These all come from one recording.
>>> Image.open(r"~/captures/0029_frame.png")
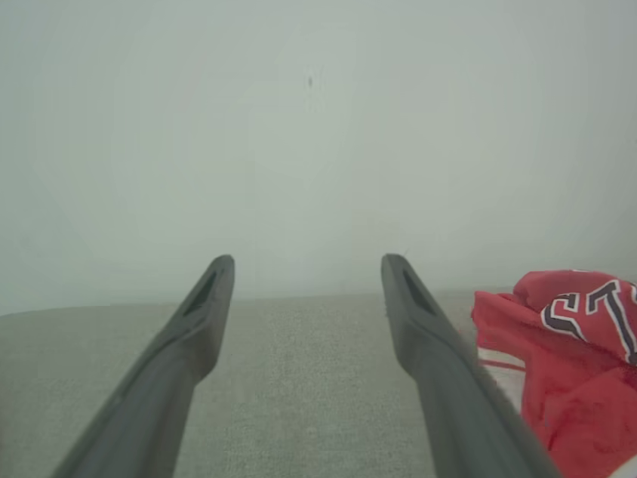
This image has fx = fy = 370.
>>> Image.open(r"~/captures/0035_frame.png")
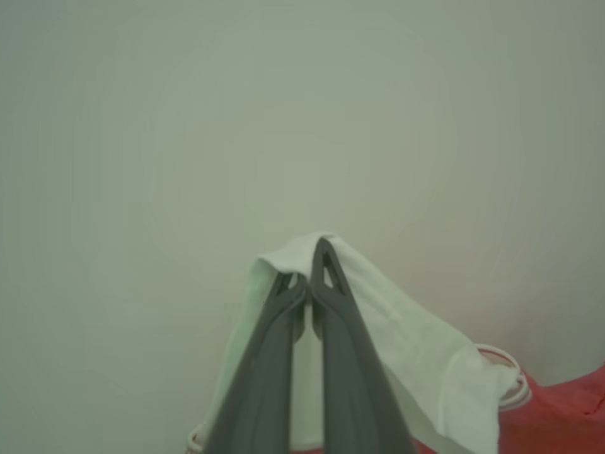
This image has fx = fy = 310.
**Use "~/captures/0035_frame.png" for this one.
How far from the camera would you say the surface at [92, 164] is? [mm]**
220 mm.

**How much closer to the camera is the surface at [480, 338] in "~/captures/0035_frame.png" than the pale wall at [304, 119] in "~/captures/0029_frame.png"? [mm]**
154 mm.

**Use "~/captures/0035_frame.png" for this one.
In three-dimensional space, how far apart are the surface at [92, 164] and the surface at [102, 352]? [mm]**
146 mm.

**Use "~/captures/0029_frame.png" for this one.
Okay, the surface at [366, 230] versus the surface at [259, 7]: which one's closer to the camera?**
The surface at [259, 7].

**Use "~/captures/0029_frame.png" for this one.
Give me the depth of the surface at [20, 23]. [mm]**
437 mm.

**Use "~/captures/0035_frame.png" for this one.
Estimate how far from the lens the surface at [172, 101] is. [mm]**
233 mm.

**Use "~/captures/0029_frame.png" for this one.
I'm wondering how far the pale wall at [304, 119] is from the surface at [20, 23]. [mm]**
377 mm.

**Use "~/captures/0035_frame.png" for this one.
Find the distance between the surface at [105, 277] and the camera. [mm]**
230 mm.

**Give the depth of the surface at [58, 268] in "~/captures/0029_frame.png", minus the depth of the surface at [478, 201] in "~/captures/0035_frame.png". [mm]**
183 mm.

